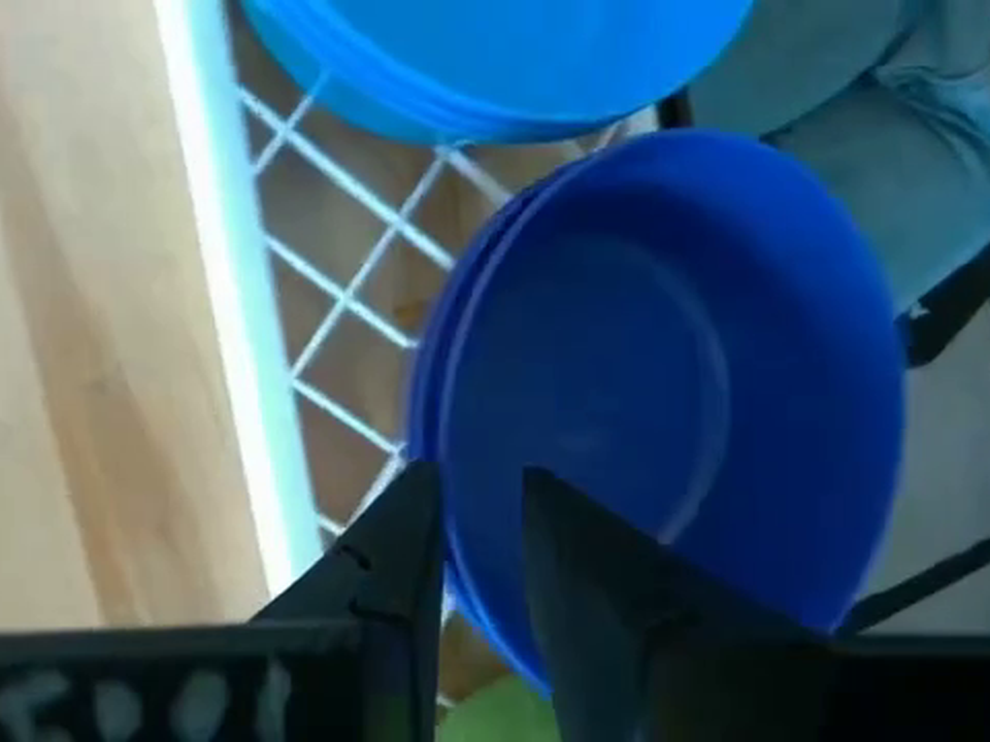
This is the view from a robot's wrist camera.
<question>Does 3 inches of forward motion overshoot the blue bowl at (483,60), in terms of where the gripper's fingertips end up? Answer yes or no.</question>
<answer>yes</answer>
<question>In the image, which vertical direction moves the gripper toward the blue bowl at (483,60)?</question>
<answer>up</answer>
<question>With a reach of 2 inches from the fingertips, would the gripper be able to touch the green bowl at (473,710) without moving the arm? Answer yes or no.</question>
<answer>no</answer>
